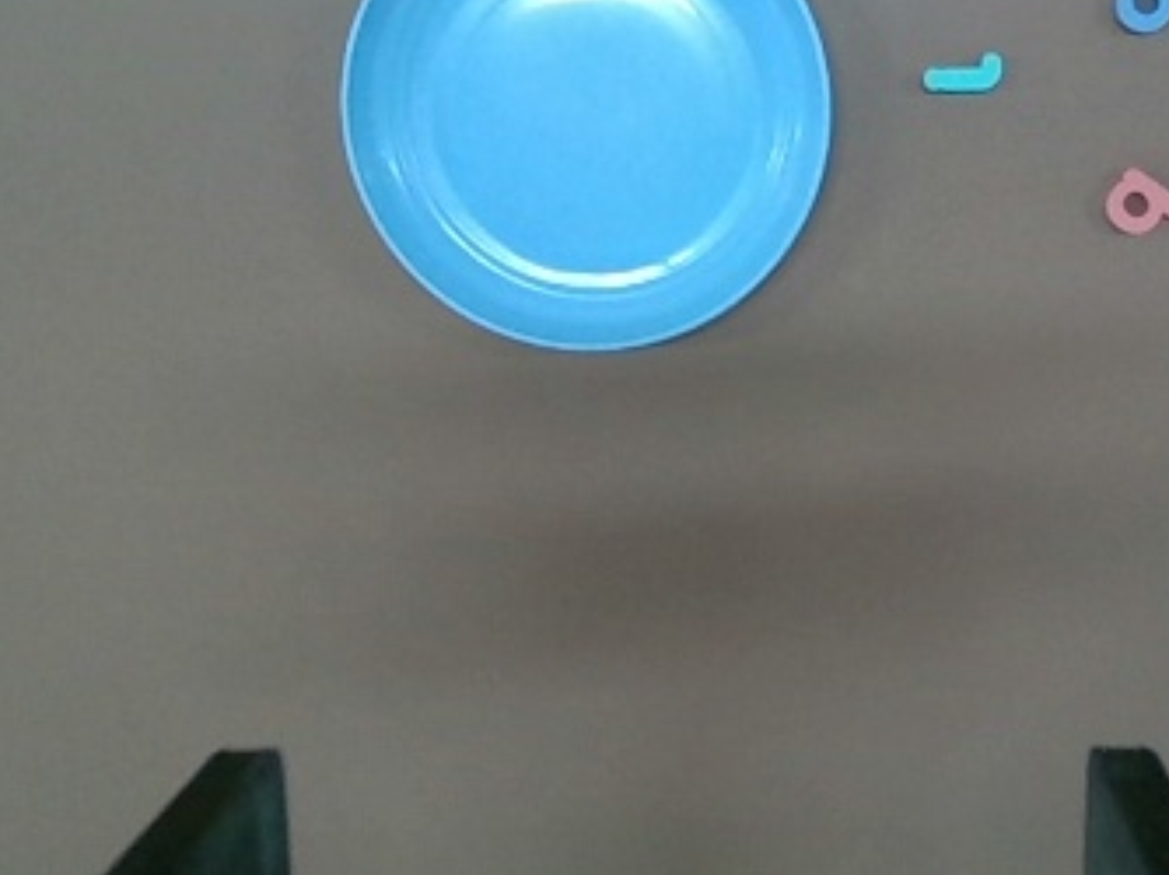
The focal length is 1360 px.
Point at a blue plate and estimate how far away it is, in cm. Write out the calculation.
Position in the image: (589, 152)
Edge pixels: (341, 108), (831, 108)
Apparent size = 831 − 341 = 490 px
Real size ≈ 19.8 cm
Distance = focal length × real size ÷ apparent size = 1360 × 19.8 ÷ 490 = 55.0 cm
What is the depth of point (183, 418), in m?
0.591
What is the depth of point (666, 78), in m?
0.566
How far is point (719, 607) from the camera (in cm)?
60.9
